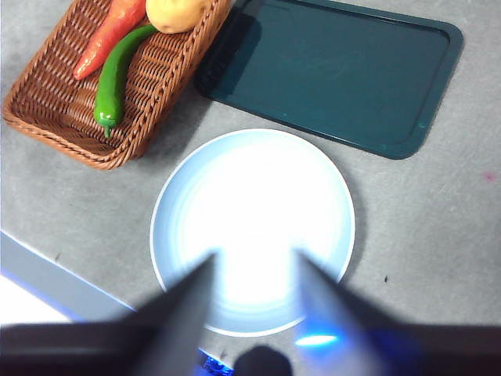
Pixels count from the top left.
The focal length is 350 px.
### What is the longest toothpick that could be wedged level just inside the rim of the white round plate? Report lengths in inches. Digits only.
7.5

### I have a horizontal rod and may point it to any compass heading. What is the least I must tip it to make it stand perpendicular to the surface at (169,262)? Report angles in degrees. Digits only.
46

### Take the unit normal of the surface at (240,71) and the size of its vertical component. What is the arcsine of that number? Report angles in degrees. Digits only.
88

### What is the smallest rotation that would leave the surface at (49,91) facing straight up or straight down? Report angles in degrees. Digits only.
61

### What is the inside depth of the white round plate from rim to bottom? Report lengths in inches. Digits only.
0.9

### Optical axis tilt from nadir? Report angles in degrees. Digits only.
23

